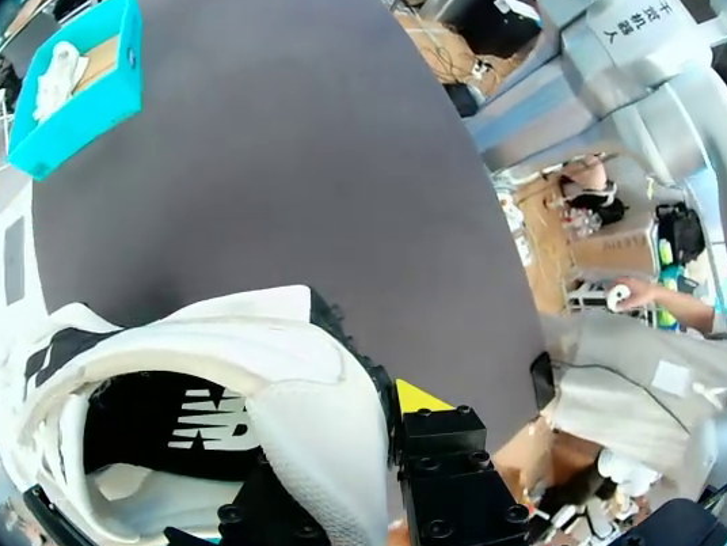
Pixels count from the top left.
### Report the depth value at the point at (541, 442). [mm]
about 1615 mm

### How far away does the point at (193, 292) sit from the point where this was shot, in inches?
about 15.5 in

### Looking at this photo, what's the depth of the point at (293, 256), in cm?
about 44.6 cm

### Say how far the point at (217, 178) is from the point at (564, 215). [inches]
about 86.7 in

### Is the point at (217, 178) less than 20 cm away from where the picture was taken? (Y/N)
N

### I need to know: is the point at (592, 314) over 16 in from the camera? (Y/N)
Y

